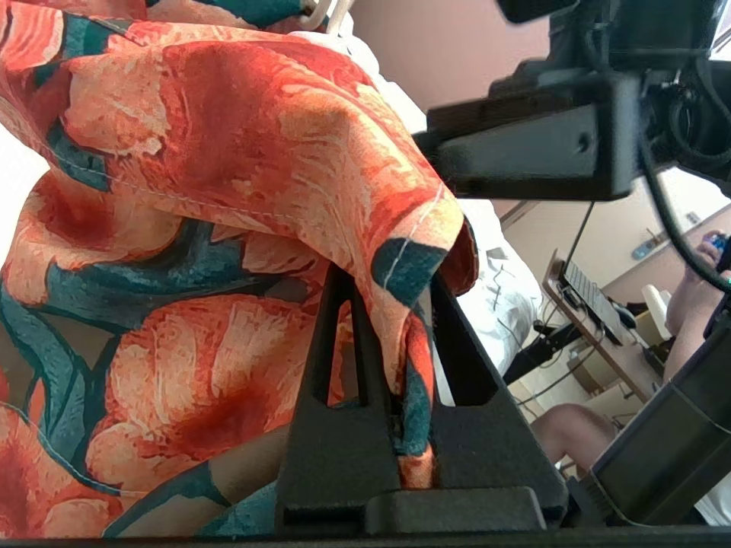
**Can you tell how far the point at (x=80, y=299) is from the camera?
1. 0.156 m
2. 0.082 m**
1.

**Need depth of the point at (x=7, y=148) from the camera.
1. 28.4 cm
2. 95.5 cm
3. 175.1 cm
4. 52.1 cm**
4.

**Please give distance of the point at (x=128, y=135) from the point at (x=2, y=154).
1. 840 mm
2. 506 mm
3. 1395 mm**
2.

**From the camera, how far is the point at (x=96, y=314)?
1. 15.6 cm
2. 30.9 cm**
1.

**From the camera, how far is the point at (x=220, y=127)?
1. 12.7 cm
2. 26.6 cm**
1.

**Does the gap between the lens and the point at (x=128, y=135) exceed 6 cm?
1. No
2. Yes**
2.

